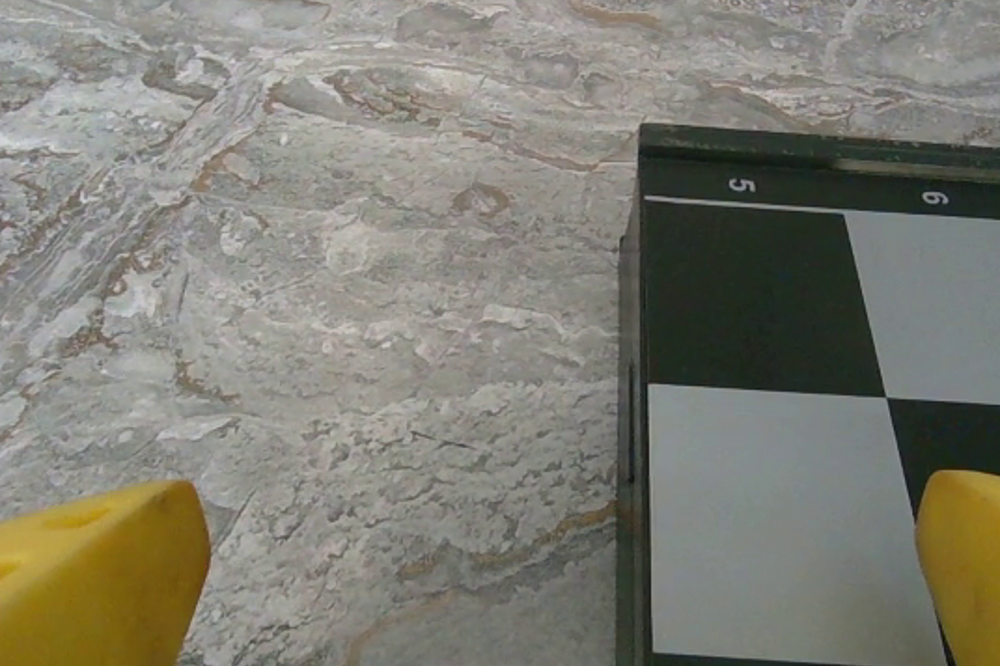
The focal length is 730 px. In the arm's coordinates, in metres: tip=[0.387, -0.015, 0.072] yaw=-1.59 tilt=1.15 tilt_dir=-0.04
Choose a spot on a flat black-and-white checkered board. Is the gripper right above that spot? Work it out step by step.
Flat black-and-white checkered board: at (834, 405)
Spot straight below the gripper: (553, 612)
Offset right in the image ≈ 0.046 m
Offset up in the image ≈ 0.022 m
Image right, in the arm's axes = (cos(yaw), sin(yaw)) = (cos(-1.59), sin(-1.59)) = (-0.019, -1.000)
Image up, in the arm's axes = (-sin(yaw), cos(yaw)) = (1.000, -0.019)
Move = offset right × image right + offset up × image up = 0.046 × (-0.019, -1.000) + 0.022 × (1.000, -0.019) = (0.021, -0.046) m
Target = tip + move = (0.387, -0.015) + (0.021, -0.046) = (0.408, -0.061) m
Length of the move = √(0.021² + (-0.046)²) = 0.051 m
Lined up (within 0.02 m)? 0.051 ≥ 0.02, so no
